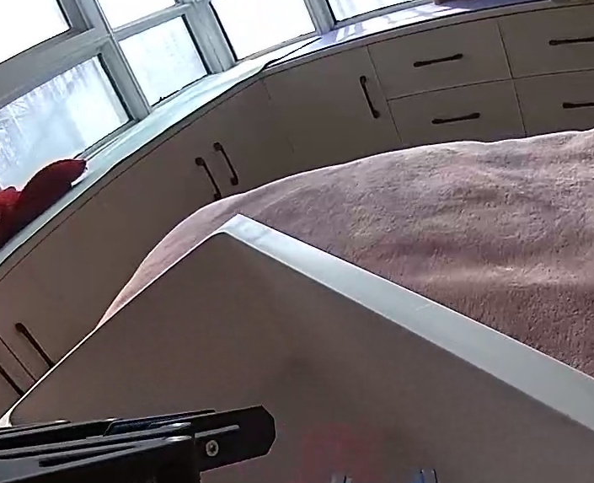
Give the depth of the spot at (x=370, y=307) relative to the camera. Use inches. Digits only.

6.8

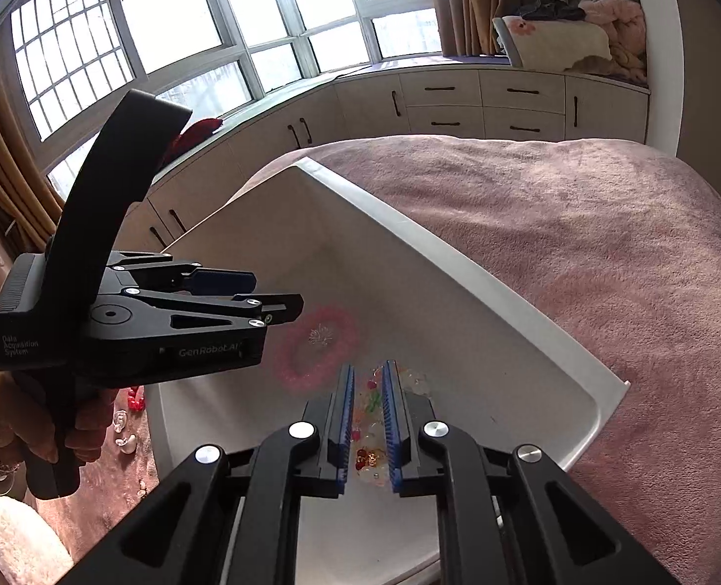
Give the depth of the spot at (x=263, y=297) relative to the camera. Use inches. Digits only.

6.4

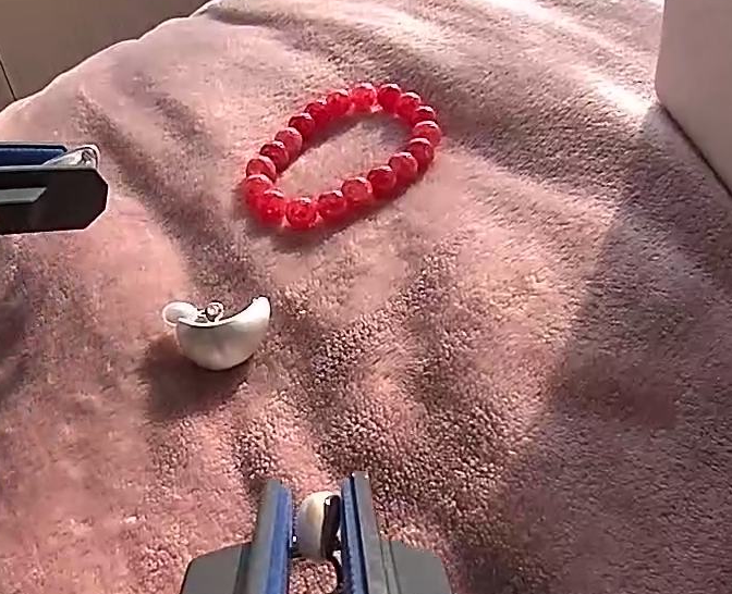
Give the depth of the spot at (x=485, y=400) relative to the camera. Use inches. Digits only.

6.2

